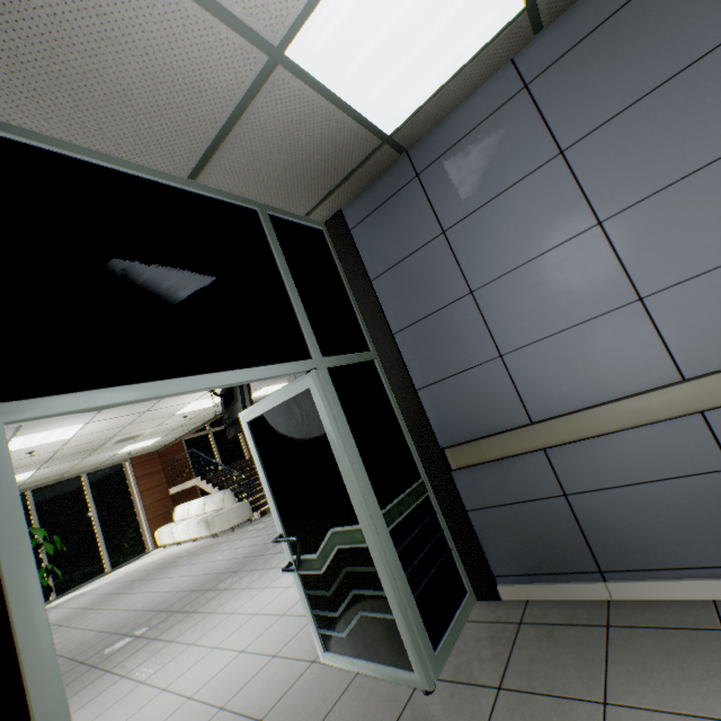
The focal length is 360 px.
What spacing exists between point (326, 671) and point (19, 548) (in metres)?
2.36

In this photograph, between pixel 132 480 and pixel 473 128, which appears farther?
pixel 132 480

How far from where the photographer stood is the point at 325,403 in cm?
230

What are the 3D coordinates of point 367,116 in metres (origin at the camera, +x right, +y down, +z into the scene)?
(0.05, -1.52, 2.25)

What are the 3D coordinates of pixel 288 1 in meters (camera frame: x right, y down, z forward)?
(-0.30, -1.50, 1.51)

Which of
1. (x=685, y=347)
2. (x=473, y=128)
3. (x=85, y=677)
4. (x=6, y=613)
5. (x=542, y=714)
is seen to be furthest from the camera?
(x=85, y=677)

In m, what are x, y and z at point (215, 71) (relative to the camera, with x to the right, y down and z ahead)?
(-0.67, -1.33, 1.66)

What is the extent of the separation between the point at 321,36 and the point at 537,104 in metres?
1.35

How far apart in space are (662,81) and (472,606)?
3.42 metres

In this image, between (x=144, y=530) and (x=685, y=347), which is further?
(x=144, y=530)

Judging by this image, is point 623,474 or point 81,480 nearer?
point 623,474

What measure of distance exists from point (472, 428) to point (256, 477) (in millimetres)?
11210

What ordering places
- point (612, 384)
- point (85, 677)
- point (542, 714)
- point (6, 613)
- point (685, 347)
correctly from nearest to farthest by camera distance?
point (6, 613)
point (542, 714)
point (685, 347)
point (612, 384)
point (85, 677)

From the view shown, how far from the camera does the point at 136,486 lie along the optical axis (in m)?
12.7

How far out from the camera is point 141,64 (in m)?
1.52

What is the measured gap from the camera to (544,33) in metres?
2.13

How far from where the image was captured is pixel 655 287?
196 cm

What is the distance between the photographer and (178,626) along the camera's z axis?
14.9 ft

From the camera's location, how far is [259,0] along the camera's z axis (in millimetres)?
1467

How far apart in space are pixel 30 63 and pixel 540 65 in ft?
8.35

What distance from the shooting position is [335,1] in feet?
5.16

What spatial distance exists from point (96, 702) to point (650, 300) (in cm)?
567

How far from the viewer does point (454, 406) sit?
2.69 m
